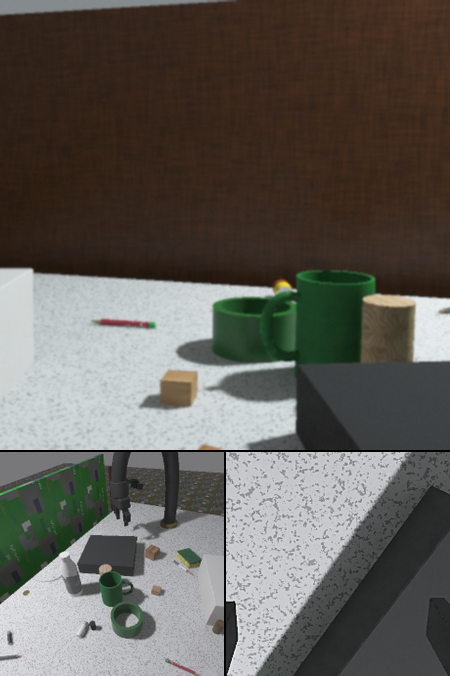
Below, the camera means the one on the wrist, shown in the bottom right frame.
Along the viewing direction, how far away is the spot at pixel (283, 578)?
9.6in.

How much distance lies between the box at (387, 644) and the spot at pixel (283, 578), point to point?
3.2in.

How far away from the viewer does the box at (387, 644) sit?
8.4in.

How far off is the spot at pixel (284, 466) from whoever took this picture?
8.5in.

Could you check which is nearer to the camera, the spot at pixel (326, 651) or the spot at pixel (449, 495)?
The spot at pixel (449, 495).

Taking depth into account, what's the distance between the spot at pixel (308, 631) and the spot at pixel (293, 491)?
4.1in.

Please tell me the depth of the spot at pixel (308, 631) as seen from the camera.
10.4in.

